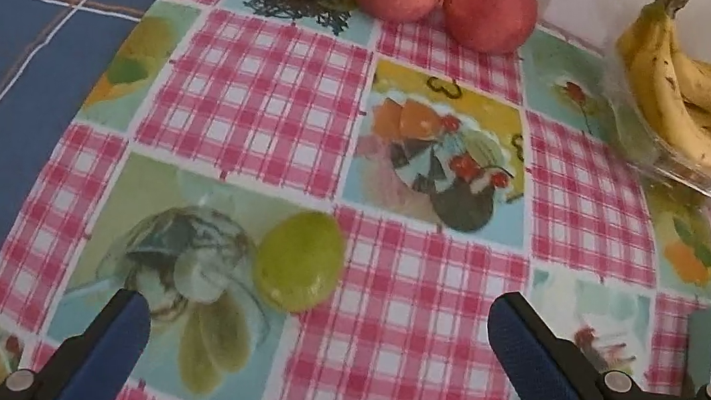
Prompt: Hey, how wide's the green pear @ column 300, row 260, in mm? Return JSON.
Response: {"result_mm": 39}

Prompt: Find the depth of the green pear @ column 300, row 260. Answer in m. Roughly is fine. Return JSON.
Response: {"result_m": 0.17}

